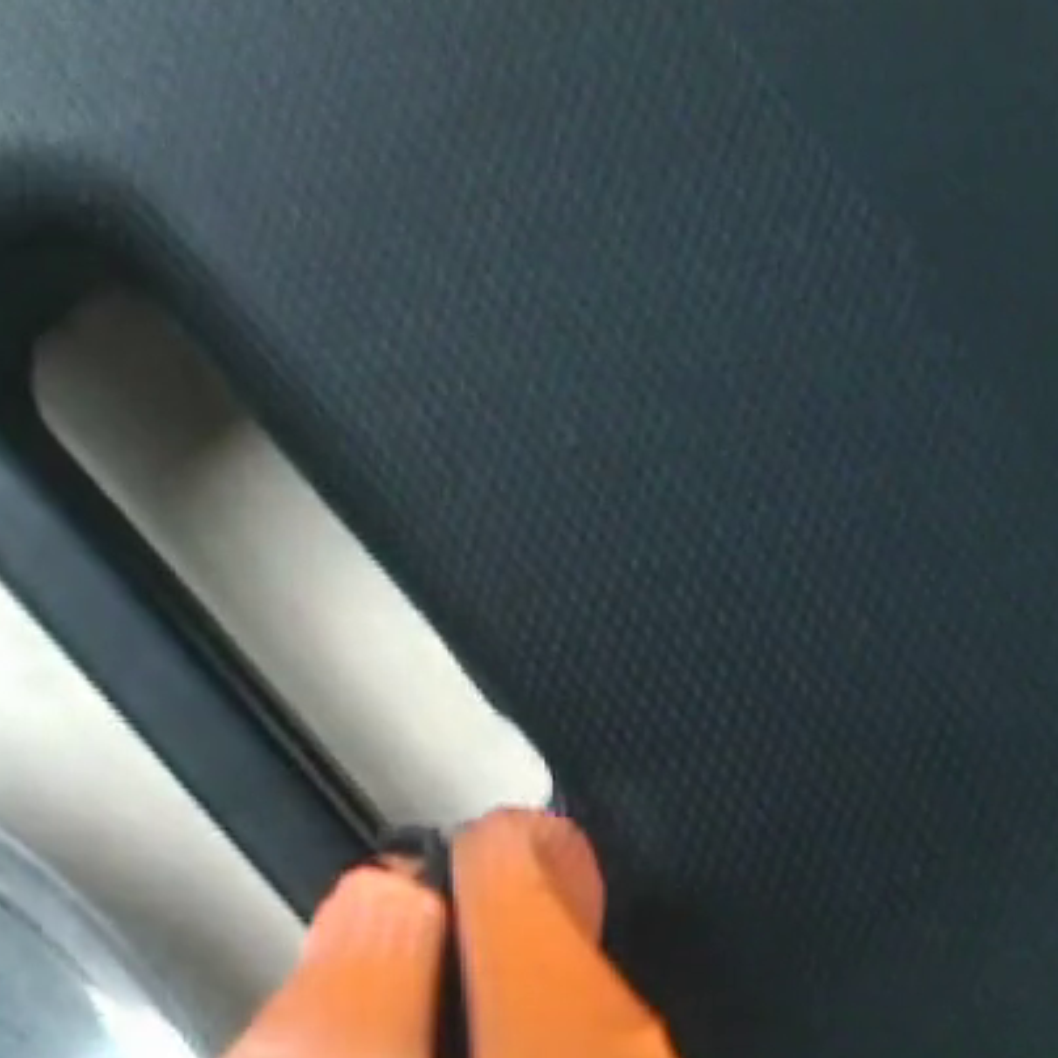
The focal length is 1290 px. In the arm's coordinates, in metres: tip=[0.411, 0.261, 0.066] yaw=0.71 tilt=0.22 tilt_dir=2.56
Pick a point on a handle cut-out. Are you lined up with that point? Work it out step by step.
Handle cut-out: pixel (278, 590)
Going straight down, the gripper lands at: (477, 704)
Error right in the image: about -0.032 m
Error up in the image: about 0.017 m
Image right, in the arm's axes = (cos(yaw), sin(yaw)) = (cos(0.71), sin(0.71)) = (0.758, 0.652)
Image up, in the arm's axes = (-sin(yaw), cos(yaw)) = (-0.652, 0.758)
Move = error right * image right + error up * image up = -0.032 * (0.758, 0.652) + 0.017 * (-0.652, 0.758) = (-0.035, -0.008) m
Target = tip + move = (0.411, 0.261) + (-0.035, -0.008) = (0.376, 0.253) m
Length of the move = sqrt((-0.035)^2 + (-0.008)^2) = 0.036 m
Lined up (within 0.02 m)? 0.036 >= 0.02, so no
